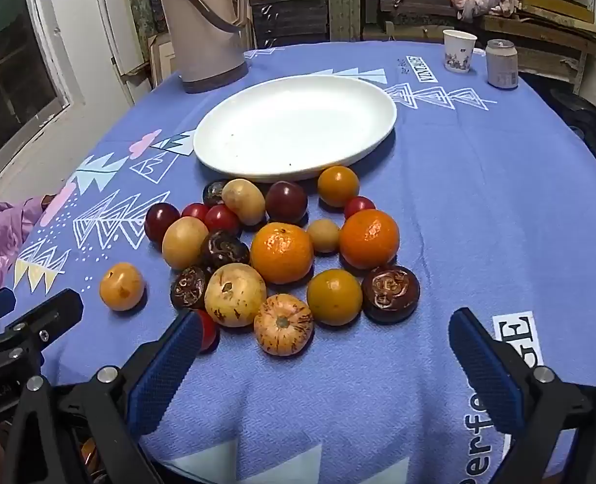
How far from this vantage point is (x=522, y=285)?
18.8 cm

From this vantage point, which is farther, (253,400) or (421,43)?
(421,43)

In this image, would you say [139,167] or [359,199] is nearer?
[359,199]

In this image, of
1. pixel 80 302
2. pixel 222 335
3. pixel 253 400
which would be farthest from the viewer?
pixel 222 335

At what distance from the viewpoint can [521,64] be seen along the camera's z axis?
0.96 m

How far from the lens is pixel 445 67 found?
491 millimetres

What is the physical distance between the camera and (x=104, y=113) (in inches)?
48.60

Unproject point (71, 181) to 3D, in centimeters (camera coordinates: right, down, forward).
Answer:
(-40.5, -9.9, 41.0)

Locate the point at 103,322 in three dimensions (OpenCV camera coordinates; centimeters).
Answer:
(-18.4, 7.6, 23.1)

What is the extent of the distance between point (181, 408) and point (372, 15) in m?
1.95

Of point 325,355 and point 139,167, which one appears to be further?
point 139,167

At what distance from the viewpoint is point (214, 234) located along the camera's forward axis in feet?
0.77

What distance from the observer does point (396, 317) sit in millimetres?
189

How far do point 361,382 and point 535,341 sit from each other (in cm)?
13.1

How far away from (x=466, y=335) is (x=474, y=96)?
0.48m

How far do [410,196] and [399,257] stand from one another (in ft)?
0.25

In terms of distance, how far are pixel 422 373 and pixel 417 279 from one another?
66mm

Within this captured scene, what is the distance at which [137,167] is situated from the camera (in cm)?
40.2

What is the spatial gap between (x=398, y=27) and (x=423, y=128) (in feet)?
4.00

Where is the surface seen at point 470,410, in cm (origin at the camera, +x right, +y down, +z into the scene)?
(10.3, 10.6, 14.1)

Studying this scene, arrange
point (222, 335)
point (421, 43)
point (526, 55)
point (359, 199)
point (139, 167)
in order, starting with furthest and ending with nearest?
point (526, 55)
point (421, 43)
point (139, 167)
point (359, 199)
point (222, 335)

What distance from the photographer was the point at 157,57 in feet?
4.38

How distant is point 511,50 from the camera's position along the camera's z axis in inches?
13.85
